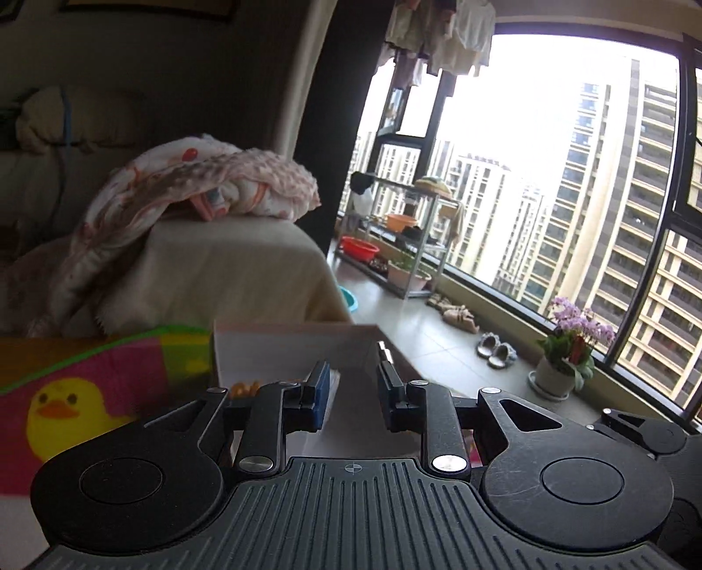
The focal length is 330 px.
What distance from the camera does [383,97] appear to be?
2757 mm

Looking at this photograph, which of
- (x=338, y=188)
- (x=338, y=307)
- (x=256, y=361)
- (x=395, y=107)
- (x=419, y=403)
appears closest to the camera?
(x=419, y=403)

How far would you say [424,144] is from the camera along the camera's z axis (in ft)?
8.285

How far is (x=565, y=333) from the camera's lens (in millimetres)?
1418

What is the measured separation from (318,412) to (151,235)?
0.351m

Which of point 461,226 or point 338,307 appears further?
point 461,226

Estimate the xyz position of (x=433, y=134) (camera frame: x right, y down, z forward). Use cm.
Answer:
(67.5, -127.7, 243.1)

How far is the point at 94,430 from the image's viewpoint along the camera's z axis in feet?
0.655

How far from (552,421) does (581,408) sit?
1876 mm

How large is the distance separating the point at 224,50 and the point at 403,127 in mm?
2110

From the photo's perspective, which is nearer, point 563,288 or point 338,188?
point 338,188

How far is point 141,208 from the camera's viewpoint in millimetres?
335

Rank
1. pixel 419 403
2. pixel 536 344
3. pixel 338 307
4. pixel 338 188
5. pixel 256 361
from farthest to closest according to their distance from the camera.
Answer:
pixel 536 344, pixel 338 188, pixel 338 307, pixel 256 361, pixel 419 403

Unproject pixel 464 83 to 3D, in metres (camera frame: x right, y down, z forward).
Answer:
(0.881, -1.601, 2.083)

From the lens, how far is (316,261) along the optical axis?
0.463 meters

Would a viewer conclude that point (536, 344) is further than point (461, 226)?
No

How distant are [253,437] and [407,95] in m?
2.857

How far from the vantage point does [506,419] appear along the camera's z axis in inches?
2.83

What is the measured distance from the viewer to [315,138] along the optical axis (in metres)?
0.921

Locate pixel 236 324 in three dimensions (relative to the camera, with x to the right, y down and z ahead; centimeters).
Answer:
(-11.6, 3.5, 31.8)

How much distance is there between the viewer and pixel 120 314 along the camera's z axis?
0.314 meters

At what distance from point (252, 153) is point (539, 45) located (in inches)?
94.95

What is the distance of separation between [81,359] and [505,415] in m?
0.386
